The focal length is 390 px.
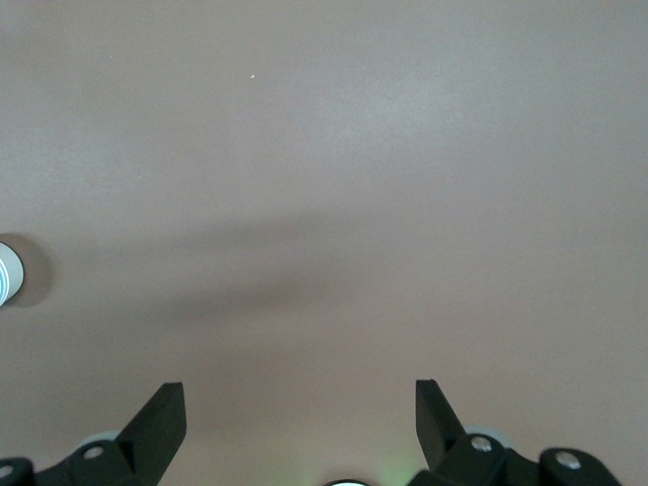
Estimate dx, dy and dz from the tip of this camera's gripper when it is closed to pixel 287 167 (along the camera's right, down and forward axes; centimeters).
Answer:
(-4.8, -17.4, 41.9)

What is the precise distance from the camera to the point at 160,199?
0.600 meters

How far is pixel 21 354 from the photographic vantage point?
0.661m

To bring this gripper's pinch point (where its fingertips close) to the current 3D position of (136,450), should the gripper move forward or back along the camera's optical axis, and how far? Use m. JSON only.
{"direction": "back", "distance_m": 0.050}

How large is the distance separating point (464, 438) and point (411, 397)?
0.598m

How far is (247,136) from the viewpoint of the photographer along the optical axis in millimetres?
575

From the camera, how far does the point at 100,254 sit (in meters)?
0.621

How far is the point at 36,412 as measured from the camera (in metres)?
0.684

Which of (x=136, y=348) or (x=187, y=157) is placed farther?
(x=136, y=348)

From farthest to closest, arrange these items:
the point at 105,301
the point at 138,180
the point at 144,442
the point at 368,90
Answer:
the point at 105,301, the point at 138,180, the point at 368,90, the point at 144,442

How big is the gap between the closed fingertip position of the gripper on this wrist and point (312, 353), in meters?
0.498

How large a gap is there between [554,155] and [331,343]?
444 millimetres

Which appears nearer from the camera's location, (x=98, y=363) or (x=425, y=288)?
(x=425, y=288)

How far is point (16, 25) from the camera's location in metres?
0.552

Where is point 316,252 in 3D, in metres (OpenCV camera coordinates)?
(-0.016, 0.012, 0.610)

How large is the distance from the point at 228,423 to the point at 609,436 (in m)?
0.655

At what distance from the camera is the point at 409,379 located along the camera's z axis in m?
0.652

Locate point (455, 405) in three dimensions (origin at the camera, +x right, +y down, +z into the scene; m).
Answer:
(0.218, 0.273, 0.660)

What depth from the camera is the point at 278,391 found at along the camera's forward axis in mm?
663

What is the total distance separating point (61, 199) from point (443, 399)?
2.185 ft

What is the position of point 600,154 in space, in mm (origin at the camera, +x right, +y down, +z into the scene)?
(401, -132, 568)

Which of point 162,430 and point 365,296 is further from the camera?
point 365,296

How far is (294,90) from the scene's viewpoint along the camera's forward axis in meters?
0.560

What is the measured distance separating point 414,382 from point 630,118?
51.0 cm

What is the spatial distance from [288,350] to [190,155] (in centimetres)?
34.4

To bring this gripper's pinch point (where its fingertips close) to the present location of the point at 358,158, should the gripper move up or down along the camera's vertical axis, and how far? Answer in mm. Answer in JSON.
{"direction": "up", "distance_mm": 186}

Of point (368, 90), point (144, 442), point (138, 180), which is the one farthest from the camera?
point (138, 180)
